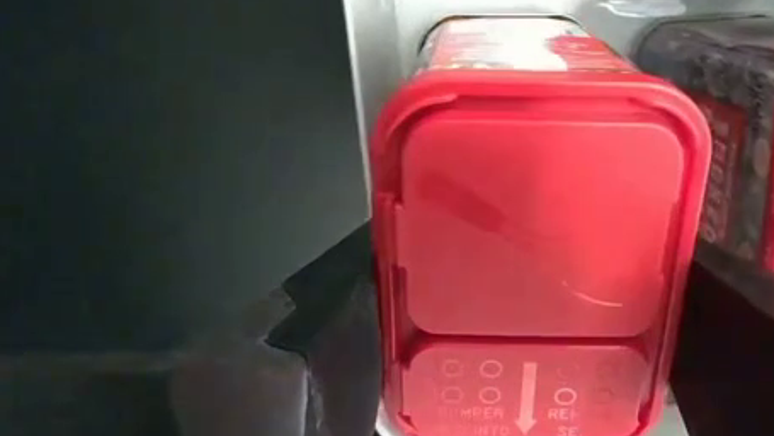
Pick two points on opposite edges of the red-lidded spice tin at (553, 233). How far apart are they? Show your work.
Actual size ≈ 4.6 cm
Opposite edges: (373, 233), (696, 233)
Apparent size = 696 − 373 = 323 px
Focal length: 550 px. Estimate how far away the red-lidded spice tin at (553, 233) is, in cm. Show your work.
Distance from the camera = focal length × actual size ÷ apparent size = 550 × 4.6 ÷ 323 = 7.8 cm
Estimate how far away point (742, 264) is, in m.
0.08
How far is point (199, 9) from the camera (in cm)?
15.4
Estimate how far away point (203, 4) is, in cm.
15.4
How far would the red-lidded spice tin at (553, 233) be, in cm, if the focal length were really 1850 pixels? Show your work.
Distance from the camera = focal length × actual size ÷ apparent size = 1850 × 4.6 ÷ 323 = 26.3 cm
